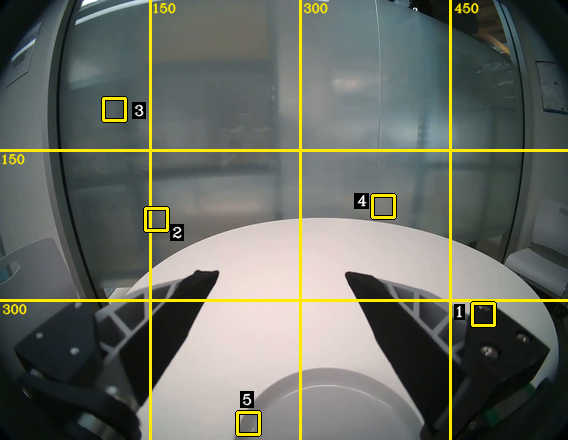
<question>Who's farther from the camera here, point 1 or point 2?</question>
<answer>point 2</answer>
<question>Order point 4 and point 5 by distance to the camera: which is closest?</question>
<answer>point 5</answer>
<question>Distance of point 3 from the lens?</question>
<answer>about 0.723 m</answer>
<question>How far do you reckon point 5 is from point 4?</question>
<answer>about 1.046 m</answer>
